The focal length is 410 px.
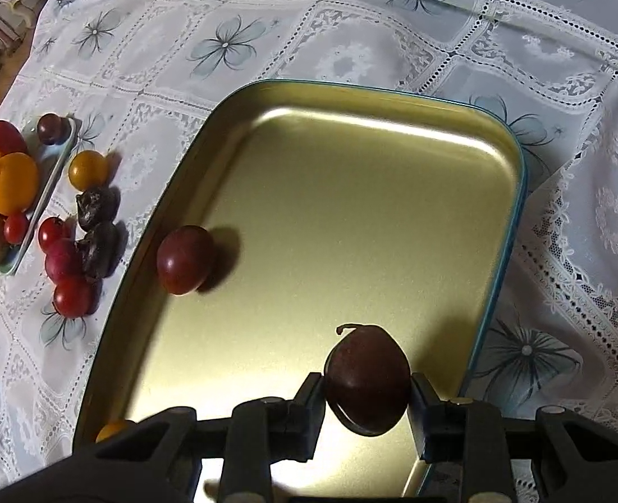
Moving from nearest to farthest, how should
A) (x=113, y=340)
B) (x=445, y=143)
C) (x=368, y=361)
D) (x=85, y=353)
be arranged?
1. (x=368, y=361)
2. (x=445, y=143)
3. (x=113, y=340)
4. (x=85, y=353)

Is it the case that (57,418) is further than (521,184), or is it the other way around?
(57,418)

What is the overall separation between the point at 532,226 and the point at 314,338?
0.456ft

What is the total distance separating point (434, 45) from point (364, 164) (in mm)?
137

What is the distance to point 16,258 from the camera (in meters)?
0.387

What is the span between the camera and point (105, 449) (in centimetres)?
6.9

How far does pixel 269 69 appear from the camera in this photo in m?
0.316

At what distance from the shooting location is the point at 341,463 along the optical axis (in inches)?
7.89

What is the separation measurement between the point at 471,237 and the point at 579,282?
72 mm

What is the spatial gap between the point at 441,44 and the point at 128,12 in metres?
0.392

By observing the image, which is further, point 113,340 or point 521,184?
point 113,340

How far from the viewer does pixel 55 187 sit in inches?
15.41

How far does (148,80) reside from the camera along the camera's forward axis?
1.214 feet

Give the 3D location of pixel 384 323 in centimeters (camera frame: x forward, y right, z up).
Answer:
(21.7, 4.0, -3.8)

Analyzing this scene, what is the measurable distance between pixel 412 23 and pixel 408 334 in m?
0.255

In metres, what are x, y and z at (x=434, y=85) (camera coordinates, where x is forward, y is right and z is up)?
(0.275, 0.086, 0.120)

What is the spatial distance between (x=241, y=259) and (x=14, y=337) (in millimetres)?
272

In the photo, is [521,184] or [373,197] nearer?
[521,184]

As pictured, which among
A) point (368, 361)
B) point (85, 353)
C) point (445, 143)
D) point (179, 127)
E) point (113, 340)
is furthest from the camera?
point (179, 127)

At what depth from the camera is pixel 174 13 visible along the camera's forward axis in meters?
0.405

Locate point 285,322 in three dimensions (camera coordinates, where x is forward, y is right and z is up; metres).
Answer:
(0.239, -0.014, -0.041)

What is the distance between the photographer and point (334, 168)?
25.9 centimetres

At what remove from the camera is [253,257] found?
261 mm
